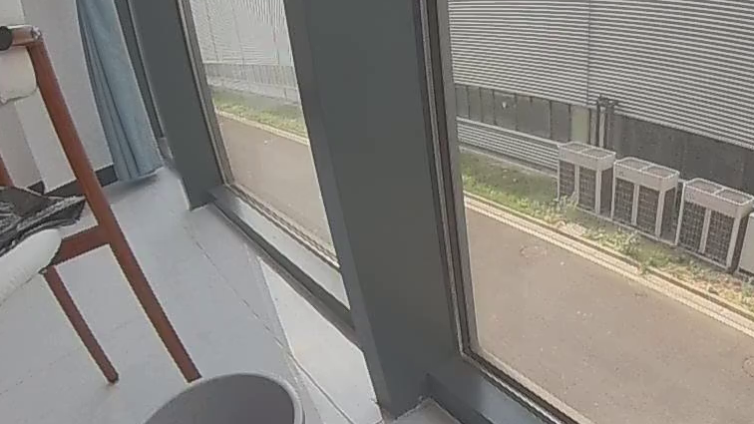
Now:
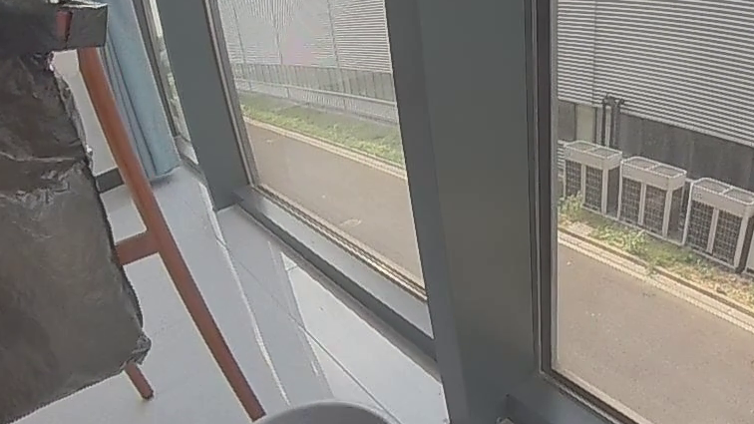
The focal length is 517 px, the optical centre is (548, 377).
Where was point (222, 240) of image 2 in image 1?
[197, 239]
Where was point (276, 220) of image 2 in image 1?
[245, 218]
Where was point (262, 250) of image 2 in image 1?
[235, 250]
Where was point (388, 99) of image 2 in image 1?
hidden
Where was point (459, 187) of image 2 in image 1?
[359, 176]
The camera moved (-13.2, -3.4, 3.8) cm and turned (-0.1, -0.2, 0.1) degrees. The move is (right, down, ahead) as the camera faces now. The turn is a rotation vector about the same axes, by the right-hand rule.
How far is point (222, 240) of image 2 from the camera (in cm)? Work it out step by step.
In image 1: (197, 239)
Lens distortion: too large to triangulate
Estimated depth ~ 140.4 cm
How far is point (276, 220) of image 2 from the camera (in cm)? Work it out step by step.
In image 1: (245, 218)
Lens distortion: too large to triangulate
Estimated depth ~ 136.4 cm
